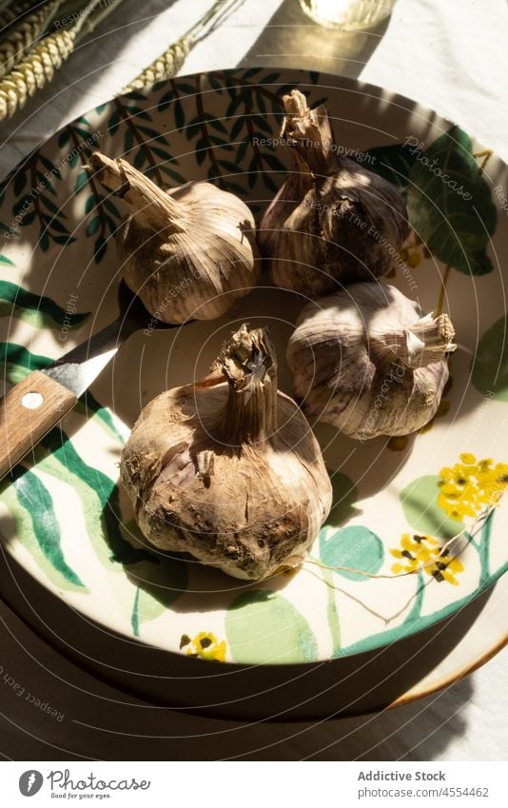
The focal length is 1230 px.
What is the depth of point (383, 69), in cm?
44.6
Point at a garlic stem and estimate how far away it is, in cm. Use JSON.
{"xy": [249, 387], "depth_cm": 32.5}
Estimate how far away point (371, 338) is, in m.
0.348
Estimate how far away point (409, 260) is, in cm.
38.9
